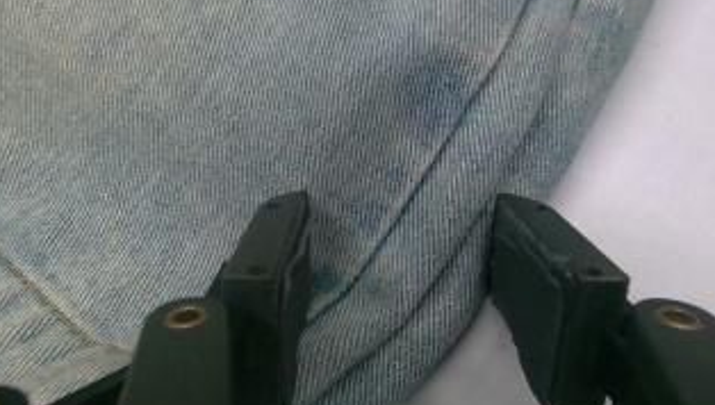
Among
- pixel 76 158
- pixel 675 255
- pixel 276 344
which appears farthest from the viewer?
pixel 76 158

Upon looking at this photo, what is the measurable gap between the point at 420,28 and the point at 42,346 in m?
0.11

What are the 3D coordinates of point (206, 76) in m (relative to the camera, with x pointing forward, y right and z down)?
(0.135, -0.041, -0.035)

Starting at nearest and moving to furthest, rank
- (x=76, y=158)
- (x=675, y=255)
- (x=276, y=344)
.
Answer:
(x=276, y=344), (x=675, y=255), (x=76, y=158)

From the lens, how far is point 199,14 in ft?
0.48

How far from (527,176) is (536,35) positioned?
3.4 cm

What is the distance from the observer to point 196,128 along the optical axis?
0.13 metres

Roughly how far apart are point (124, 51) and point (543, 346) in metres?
0.14

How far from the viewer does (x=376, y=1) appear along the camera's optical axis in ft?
0.43

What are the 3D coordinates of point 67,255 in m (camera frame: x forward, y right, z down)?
(0.117, -0.069, 0.013)

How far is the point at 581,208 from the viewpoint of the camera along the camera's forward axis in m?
0.12

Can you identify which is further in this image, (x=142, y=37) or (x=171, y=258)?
(x=142, y=37)

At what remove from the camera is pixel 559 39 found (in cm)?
11.7

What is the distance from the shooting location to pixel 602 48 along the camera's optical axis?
12.2 centimetres

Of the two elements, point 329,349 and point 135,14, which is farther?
point 135,14

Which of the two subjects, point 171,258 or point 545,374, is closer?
point 545,374

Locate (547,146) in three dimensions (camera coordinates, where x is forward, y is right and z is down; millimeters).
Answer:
(111, 43, -13)

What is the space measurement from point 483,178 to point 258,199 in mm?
51

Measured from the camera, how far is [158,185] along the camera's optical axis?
0.12m

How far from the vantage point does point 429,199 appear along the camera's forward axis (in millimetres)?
100

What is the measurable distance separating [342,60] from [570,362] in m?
0.08

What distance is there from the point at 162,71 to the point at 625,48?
126 mm

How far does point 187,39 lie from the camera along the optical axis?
14.2 cm
